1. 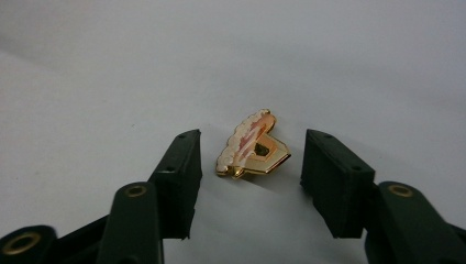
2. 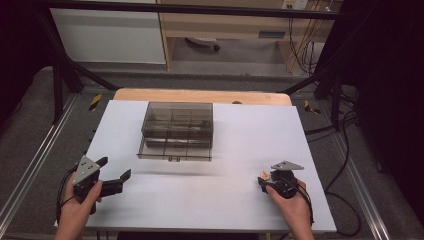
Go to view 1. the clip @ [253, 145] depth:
0.107 m.
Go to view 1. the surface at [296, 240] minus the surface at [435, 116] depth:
-0.021 m.
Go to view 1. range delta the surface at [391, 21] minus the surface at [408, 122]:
0.029 m.
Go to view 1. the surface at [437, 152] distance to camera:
0.112 m.
